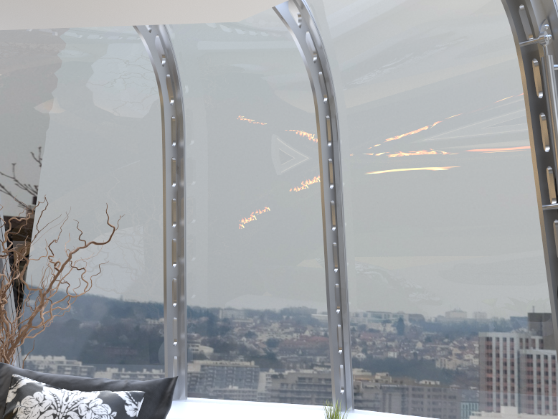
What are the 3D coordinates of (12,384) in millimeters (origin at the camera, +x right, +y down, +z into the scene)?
(-1309, 860, 3162)

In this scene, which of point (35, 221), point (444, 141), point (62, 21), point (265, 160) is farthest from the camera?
point (35, 221)

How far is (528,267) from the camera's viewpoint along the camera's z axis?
370cm

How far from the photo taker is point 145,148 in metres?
4.85

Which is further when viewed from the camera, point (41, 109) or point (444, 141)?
point (41, 109)

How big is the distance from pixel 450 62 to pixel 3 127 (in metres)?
3.40

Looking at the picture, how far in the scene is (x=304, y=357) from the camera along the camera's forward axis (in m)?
4.72

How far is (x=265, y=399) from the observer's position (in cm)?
480

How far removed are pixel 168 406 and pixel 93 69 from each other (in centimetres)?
257

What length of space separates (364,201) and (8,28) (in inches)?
97.5

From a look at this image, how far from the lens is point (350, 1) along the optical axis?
3.88 m

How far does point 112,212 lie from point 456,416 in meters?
2.90

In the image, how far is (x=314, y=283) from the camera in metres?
4.67

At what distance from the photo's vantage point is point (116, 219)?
4.93 meters

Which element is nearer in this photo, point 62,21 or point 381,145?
point 62,21

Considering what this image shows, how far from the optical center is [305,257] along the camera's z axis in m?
4.67

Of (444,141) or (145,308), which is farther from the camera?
(145,308)

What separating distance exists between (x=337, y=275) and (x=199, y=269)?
3.49 feet

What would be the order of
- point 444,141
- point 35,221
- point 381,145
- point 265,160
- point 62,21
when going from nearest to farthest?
point 62,21, point 444,141, point 381,145, point 265,160, point 35,221

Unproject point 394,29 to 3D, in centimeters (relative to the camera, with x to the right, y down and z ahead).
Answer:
(71, -111, 394)

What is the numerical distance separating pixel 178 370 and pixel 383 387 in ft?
5.14

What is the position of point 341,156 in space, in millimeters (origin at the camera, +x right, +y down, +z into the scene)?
(449, -376, 4536)

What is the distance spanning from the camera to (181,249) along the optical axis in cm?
482
